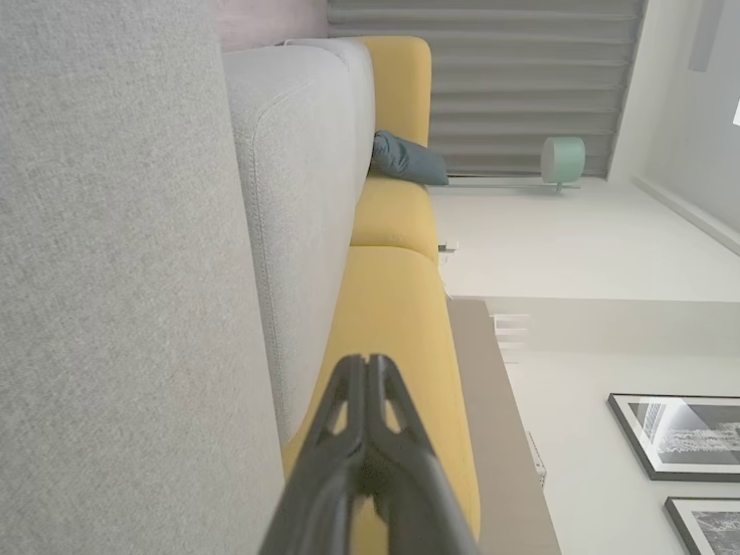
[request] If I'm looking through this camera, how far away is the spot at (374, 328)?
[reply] About 1.25 m
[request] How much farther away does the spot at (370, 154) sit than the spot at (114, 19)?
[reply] About 2.03 m
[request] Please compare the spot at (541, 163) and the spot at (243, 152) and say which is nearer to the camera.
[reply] The spot at (243, 152)
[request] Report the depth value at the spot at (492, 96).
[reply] About 3.57 m
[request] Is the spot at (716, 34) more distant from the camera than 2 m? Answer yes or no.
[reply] Yes
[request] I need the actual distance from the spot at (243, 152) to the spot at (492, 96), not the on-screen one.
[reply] About 3.34 m
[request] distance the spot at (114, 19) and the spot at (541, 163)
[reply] About 3.83 m
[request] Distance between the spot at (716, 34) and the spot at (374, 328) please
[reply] About 3.11 m
